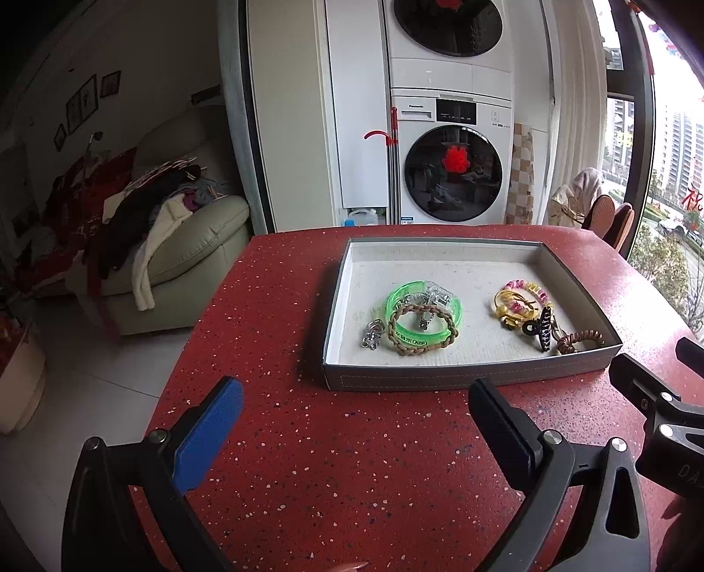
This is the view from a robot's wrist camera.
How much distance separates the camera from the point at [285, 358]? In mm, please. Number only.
247
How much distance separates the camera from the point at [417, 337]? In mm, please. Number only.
233
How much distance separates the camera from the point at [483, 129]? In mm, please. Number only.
1010
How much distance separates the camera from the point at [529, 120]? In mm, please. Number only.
1056
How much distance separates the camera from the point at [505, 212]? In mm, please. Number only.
1288
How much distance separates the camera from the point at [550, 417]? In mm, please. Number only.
160
